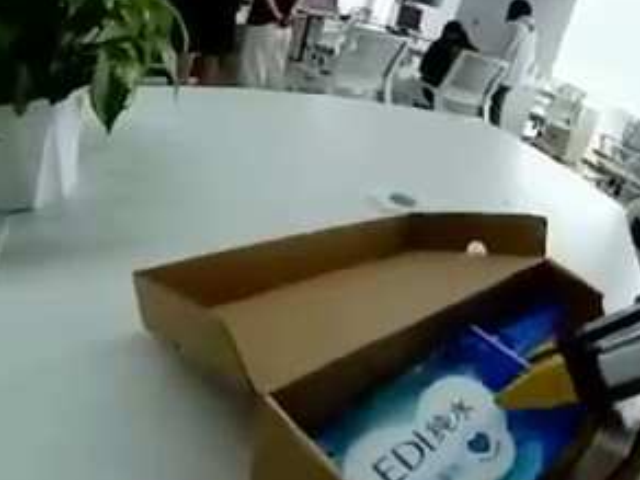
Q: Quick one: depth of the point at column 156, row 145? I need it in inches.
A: approx. 25.8 in
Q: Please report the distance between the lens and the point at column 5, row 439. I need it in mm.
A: approx. 222 mm
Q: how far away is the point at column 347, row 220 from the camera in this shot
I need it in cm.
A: approx. 55.4 cm
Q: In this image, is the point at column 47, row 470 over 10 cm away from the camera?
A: yes
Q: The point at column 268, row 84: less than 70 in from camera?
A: no
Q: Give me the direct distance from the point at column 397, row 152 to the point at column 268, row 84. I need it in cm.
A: approx. 228.4 cm
